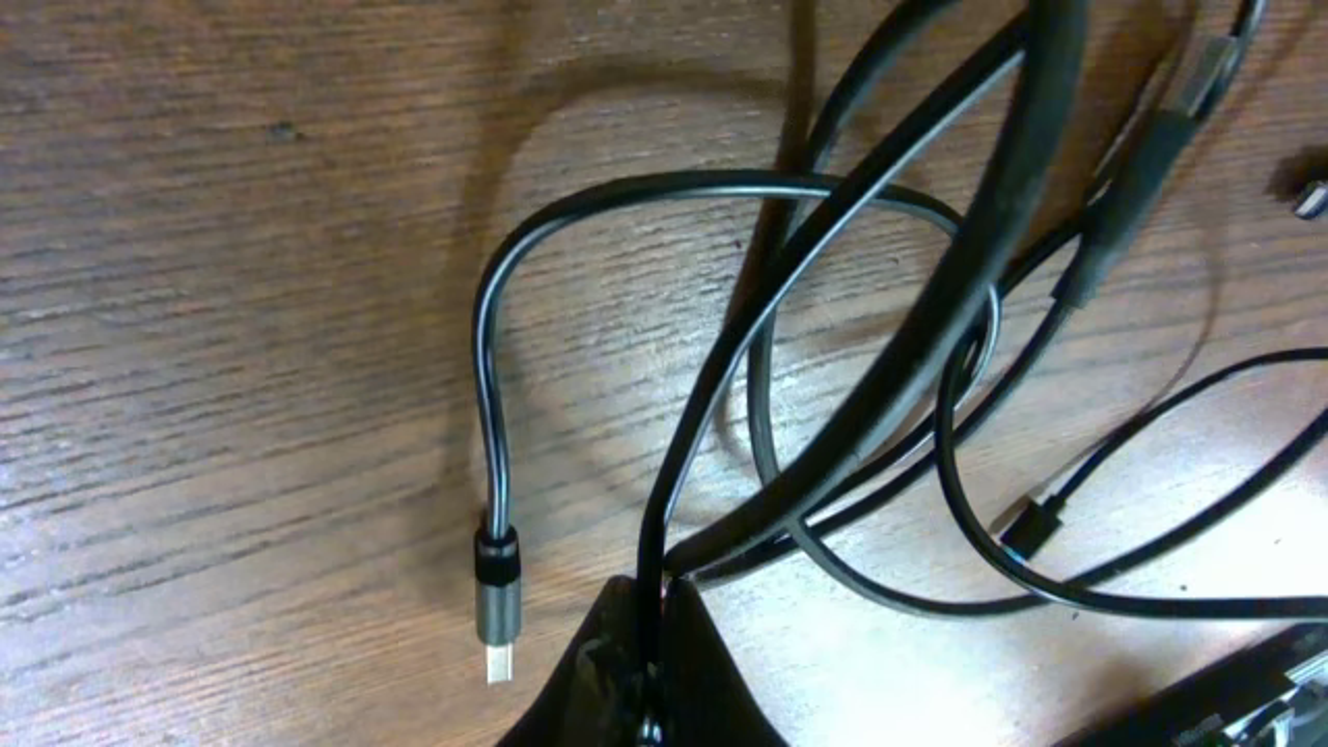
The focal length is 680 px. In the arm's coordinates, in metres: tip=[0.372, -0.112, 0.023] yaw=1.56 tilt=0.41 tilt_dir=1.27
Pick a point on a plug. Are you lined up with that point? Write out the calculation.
Plug: at (494, 550)
Where the gripper would land: (586, 465)
Offset right in the image: about -0.018 m
Offset up in the image: about -0.011 m
Image right, in the arm's axes = (cos(yaw), sin(yaw)) = (cos(1.56), sin(1.56)) = (0.011, 1.000)
Image up, in the arm's axes = (-sin(yaw), cos(yaw)) = (-1.000, 0.011)
Move = offset right * image right + offset up * image up = -0.018 * (0.011, 1.000) + (-0.011) * (-1.000, 0.011) = (0.011, -0.018) m
Goal = tip + move = (0.372, -0.112) + (0.011, -0.018) = (0.383, -0.130) m
Distance to move = sqrt(0.011^2 + (-0.018)^2) = 0.021 m
Lined up (within 0.02 m)? 0.021 >= 0.02, so no
